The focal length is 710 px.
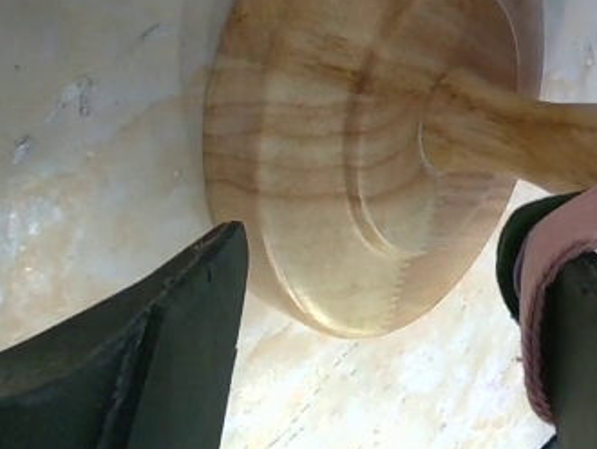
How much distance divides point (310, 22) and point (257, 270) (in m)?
0.070

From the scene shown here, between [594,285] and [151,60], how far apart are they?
0.376 ft

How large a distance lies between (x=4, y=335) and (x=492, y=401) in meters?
0.284

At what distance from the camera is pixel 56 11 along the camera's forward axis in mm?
152

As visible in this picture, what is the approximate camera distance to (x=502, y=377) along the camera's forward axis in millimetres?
383

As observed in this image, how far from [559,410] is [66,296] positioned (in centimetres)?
11.5

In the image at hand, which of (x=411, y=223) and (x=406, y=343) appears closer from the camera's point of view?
(x=411, y=223)

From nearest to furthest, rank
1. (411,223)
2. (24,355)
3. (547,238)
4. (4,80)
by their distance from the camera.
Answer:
(24,355)
(547,238)
(4,80)
(411,223)

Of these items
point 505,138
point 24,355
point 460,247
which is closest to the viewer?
point 24,355

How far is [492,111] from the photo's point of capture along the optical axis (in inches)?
7.99

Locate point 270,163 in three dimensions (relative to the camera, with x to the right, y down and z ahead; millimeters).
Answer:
(-7, -15, 180)

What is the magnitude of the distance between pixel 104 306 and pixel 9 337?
0.075 m

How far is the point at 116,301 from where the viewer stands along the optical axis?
4.22 inches

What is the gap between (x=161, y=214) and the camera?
188mm

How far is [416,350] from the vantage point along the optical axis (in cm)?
30.6

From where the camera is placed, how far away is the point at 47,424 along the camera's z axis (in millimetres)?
70

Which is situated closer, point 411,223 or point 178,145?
point 178,145

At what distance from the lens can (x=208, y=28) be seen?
0.179 metres

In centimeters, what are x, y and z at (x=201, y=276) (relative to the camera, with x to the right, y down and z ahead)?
(-1.5, 0.8, 11.9)

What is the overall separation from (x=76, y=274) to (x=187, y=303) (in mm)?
74

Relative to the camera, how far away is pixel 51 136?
0.160m

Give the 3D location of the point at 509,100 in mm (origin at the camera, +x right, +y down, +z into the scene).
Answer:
(63, -37, 203)
